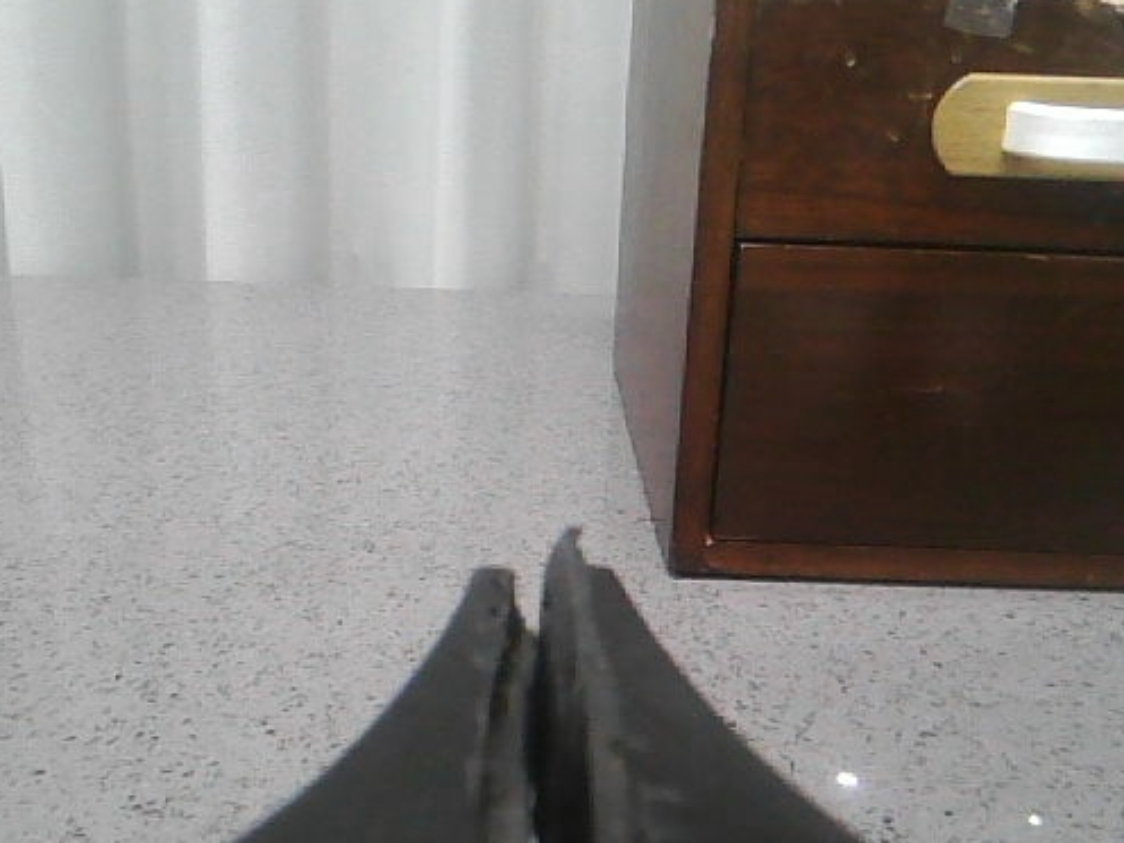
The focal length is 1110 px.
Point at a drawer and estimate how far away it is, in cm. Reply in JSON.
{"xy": [946, 399], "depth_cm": 35.6}
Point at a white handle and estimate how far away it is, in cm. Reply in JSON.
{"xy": [1052, 132], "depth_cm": 30.6}
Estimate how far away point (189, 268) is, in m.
0.788
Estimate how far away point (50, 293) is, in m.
0.751
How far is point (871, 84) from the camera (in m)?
0.327
